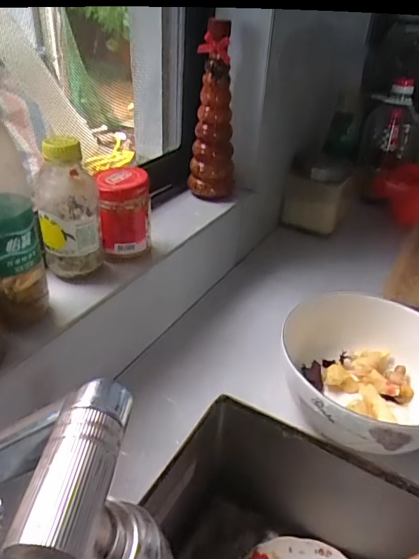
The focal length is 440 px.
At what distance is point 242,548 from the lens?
550 mm

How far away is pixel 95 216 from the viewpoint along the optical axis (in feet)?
1.54

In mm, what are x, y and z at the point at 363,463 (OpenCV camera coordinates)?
(165, 197, 474)

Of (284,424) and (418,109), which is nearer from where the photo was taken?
(284,424)

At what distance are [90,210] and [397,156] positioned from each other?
2.868 feet

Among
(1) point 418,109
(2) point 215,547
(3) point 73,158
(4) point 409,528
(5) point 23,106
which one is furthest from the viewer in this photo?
(5) point 23,106

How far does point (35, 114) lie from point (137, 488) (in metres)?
2.50

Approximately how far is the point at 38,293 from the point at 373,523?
1.501 feet

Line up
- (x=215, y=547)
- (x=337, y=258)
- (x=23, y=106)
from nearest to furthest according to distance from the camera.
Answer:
(x=215, y=547), (x=337, y=258), (x=23, y=106)

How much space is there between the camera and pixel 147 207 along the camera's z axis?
20.36 inches

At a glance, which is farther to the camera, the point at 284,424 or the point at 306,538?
the point at 306,538

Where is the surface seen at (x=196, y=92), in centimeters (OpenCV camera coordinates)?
(-1.8, -26.2, 62.0)

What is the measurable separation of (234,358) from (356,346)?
166 mm

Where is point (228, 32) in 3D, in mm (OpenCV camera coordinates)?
(23, -297, 531)

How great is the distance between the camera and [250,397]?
0.58 m

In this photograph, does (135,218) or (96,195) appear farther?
(135,218)

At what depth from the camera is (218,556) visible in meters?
0.55

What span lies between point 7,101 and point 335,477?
8.161ft

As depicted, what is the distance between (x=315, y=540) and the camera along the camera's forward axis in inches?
22.06

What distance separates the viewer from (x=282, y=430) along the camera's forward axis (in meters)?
0.52

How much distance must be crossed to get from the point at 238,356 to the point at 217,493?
0.18 meters

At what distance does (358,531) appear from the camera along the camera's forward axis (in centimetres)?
53.0

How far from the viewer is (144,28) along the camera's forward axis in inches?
26.46
